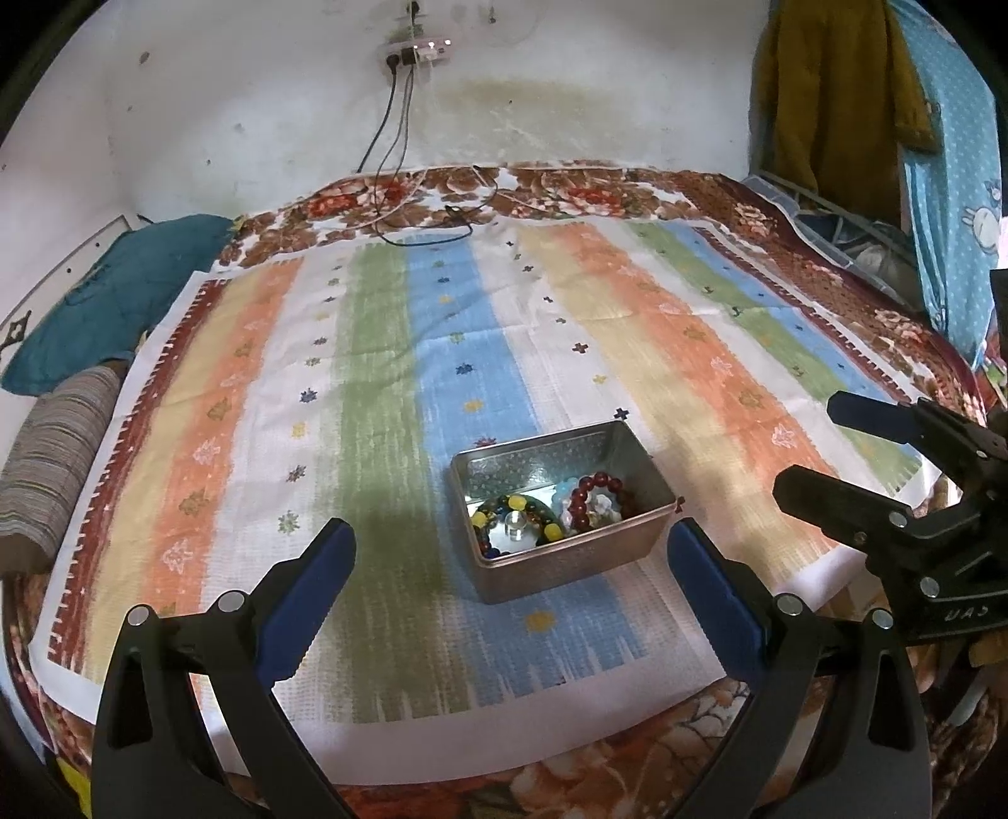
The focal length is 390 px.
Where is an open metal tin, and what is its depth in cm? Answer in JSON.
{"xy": [629, 554], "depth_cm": 26.3}
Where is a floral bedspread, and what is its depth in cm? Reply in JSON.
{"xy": [567, 189], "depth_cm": 89.1}
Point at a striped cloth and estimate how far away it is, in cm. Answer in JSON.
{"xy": [378, 378], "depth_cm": 42.9}
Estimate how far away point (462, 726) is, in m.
0.184
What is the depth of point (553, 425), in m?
0.385
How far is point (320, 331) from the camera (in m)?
0.499
